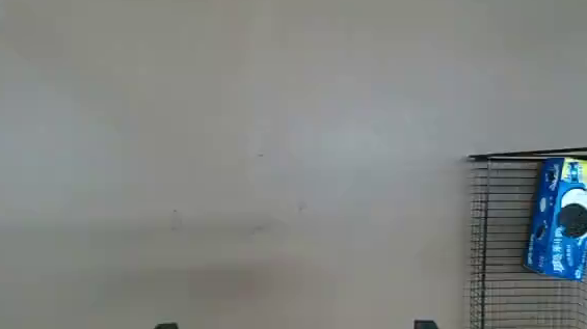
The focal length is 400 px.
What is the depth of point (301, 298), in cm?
62.3
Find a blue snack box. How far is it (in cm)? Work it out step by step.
Pixel: (564, 206)
Opposite edges: (554, 277), (573, 159)
Apparent size = sqrt((573 - 554)^2 + (277 - 159)^2) = 120 px
True size: about 17.3 cm
Distance = focal length * true size / apparent size = 400 * 17.3 / 120 = 57.7 cm
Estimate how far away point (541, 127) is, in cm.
63.7
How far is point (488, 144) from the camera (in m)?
0.633
